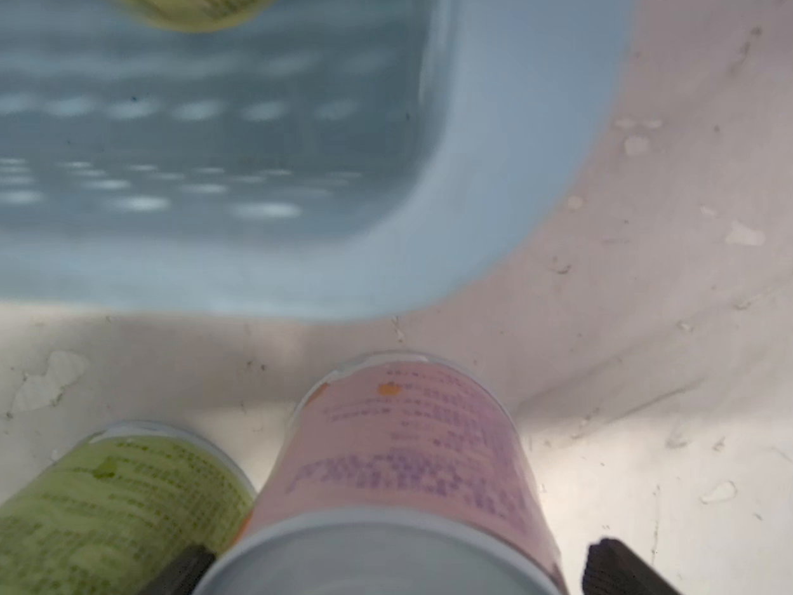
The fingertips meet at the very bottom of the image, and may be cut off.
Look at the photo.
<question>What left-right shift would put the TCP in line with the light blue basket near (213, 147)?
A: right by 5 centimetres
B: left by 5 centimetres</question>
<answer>B: left by 5 centimetres</answer>
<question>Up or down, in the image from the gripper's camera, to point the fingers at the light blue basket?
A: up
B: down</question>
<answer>A: up</answer>
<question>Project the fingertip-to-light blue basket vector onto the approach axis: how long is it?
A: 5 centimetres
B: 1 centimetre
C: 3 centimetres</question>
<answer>A: 5 centimetres</answer>
